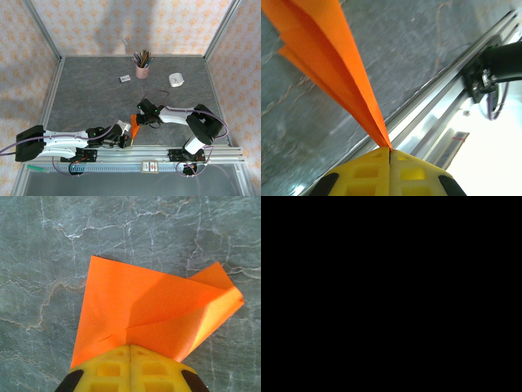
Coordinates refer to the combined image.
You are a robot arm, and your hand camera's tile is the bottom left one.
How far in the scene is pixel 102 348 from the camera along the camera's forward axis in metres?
0.097

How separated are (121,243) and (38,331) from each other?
9.9 centimetres

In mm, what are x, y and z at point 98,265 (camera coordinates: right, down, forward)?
(-20, -16, 92)

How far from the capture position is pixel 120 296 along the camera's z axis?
0.286 ft

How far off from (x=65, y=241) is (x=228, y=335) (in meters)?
0.104

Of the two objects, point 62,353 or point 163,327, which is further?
point 62,353

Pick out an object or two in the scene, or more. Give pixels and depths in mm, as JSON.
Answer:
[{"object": "paper", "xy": [143, 302], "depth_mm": 82}]

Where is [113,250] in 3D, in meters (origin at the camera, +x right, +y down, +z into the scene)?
(-0.010, -0.023, 0.088)

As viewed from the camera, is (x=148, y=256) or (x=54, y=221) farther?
(x=54, y=221)

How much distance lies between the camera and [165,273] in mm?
77

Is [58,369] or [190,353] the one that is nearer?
[190,353]

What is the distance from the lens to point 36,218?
10.8cm

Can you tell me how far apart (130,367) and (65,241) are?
0.083m

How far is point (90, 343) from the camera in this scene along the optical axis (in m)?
0.100

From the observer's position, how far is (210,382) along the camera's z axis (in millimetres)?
78

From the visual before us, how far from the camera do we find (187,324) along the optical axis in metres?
0.073

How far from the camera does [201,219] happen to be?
0.068 meters
